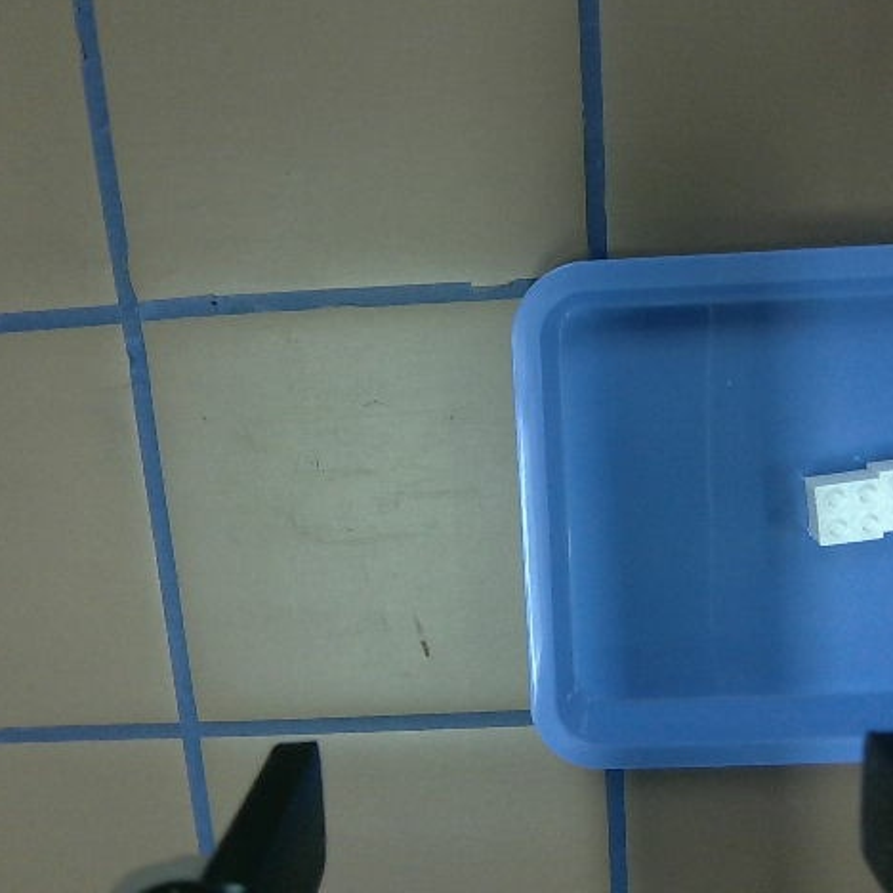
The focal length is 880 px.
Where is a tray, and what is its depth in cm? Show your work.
Position in the image: (687, 386)
Opposite edges: (815, 250), (834, 760)
Apparent size = √((834 - 815)² + (760 - 250)²) = 510 px
Physical size ≈ 26.3 cm
Distance from the camera = focal length × physical size / apparent size = 880 × 26.3 / 510 = 45.4 cm
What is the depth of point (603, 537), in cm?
47.3
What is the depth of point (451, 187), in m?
0.438
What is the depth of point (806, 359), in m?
0.449
